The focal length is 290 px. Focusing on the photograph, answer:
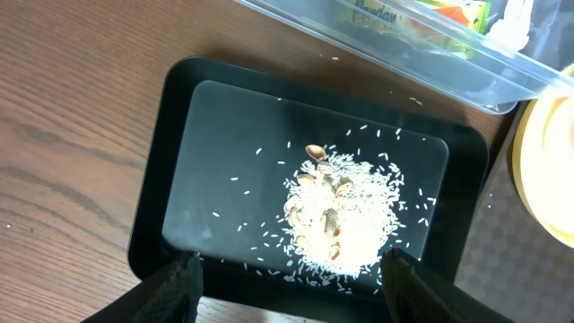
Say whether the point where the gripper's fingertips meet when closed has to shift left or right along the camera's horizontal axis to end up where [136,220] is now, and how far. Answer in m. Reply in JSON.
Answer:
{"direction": "left", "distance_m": 0.120}

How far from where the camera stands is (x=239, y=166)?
10.55 inches

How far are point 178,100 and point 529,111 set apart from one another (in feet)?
1.027

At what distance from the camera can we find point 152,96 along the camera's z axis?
264 millimetres

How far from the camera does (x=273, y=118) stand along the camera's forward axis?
10.50 inches

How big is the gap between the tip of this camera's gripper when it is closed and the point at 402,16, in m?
0.168

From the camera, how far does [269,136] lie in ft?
0.878

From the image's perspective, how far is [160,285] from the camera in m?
0.070

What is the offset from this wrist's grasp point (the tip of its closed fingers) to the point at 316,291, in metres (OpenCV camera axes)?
(0.027, 0.089, 0.182)

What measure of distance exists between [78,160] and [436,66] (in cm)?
32.8

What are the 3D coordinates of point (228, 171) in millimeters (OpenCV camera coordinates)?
(-56, 9, 268)

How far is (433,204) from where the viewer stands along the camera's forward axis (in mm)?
280

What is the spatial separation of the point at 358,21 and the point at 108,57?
0.725 feet

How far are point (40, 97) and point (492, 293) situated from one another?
46.8 cm

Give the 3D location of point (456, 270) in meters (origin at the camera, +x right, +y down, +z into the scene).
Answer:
(0.146, 0.094, 0.252)

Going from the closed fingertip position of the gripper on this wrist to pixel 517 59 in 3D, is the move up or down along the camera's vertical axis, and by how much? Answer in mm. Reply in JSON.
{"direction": "up", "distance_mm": 95}

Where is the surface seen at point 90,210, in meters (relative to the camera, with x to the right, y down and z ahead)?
(-0.184, 0.045, 0.267)

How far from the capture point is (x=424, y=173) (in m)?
0.278

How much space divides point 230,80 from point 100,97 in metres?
0.120

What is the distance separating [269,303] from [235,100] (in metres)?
0.185

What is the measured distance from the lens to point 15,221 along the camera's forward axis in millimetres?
265

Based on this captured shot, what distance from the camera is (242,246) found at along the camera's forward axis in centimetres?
27.3
